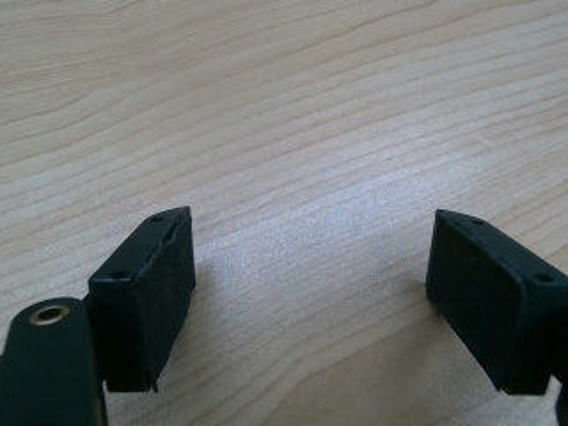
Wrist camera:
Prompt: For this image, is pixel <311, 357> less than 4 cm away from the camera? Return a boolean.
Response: false

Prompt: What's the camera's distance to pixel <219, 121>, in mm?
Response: It's 136 mm away.

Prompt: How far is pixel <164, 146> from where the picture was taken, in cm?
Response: Looks like 13.0 cm.

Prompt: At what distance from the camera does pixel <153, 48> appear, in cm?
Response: Roughly 15.5 cm from the viewpoint.

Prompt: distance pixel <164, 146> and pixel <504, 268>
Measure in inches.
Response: Best guess: 4.2 in.

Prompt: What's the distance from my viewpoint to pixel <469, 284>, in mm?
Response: I'd estimate 76 mm.

